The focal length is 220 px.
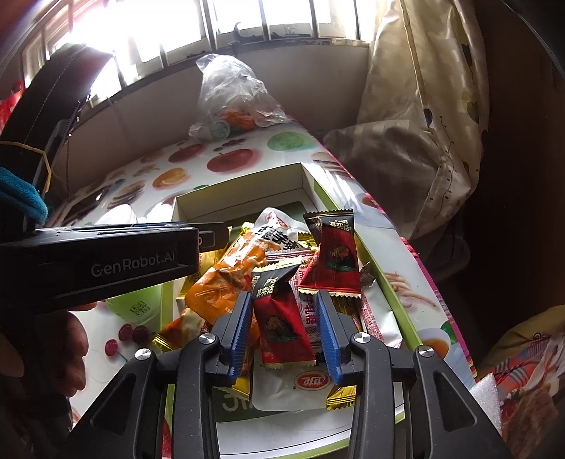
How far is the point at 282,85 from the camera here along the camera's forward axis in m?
0.483

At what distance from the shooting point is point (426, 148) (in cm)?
40.1

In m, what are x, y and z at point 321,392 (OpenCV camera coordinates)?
(0.024, 0.093, 0.108)

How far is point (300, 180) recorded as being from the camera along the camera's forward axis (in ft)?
0.804

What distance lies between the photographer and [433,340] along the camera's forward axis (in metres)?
0.117

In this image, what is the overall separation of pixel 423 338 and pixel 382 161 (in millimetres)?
452

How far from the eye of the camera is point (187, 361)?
0.063m

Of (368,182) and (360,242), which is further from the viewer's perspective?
(368,182)

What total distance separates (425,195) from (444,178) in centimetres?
6.6

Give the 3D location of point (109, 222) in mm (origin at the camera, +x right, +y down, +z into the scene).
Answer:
(-176, -19, 172)

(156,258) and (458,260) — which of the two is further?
(458,260)

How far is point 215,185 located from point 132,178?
12.84 inches

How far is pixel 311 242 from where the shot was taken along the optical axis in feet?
0.560

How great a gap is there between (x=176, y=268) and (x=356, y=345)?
74 millimetres

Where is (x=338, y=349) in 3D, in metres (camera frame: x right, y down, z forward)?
(0.021, 0.041, 0.073)

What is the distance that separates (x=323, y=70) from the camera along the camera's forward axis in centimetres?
46.3

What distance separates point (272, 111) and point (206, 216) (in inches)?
11.27

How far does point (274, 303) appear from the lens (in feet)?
0.361

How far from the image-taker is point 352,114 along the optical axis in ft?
1.833

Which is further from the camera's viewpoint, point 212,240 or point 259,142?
point 259,142

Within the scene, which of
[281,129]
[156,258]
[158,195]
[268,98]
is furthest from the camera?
[281,129]

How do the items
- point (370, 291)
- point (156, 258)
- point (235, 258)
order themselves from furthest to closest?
point (235, 258) > point (370, 291) > point (156, 258)
